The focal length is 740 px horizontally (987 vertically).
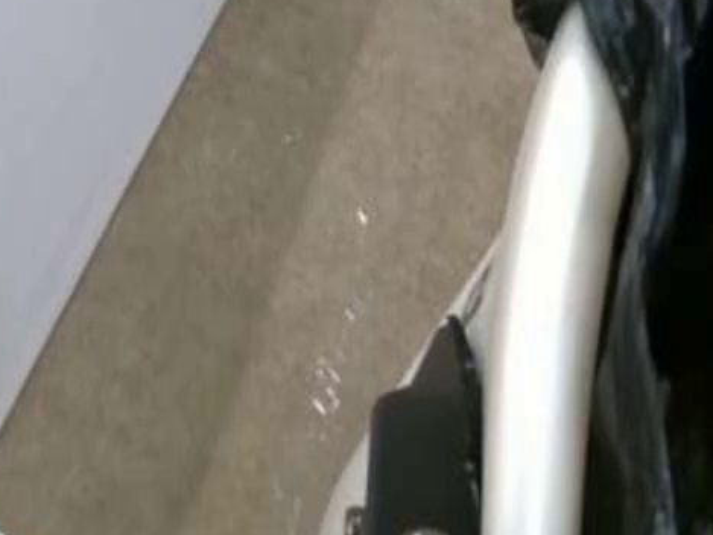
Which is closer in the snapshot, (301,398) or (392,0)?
(301,398)

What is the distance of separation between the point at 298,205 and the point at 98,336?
199 millimetres

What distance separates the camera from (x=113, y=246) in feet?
2.131

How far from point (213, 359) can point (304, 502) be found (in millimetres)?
120

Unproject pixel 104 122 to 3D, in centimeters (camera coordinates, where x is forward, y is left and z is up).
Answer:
(59.1, 19.0, 8.1)

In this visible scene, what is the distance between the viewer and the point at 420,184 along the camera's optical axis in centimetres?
74.1

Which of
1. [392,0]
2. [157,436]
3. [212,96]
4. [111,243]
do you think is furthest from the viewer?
[392,0]

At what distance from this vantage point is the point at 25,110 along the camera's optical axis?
47.8 cm

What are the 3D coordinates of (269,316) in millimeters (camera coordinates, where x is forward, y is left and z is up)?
(643, 73, -33)

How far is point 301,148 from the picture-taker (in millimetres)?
739

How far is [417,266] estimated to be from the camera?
2.274 ft

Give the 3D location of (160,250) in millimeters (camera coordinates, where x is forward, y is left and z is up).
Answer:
(658, 167, 10)

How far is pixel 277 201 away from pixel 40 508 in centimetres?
28.6

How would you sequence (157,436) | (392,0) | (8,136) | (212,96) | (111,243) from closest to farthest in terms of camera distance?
(8,136) → (157,436) → (111,243) → (212,96) → (392,0)

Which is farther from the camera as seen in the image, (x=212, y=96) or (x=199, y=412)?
(x=212, y=96)

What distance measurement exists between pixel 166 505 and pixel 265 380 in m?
0.111

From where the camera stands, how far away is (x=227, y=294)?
0.646 metres

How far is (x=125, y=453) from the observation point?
56.6 cm

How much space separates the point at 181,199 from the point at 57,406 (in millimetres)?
181

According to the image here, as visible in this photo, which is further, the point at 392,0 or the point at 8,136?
the point at 392,0

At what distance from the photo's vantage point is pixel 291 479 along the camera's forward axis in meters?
0.574

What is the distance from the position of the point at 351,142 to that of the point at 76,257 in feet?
0.909

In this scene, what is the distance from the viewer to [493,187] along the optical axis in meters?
0.754
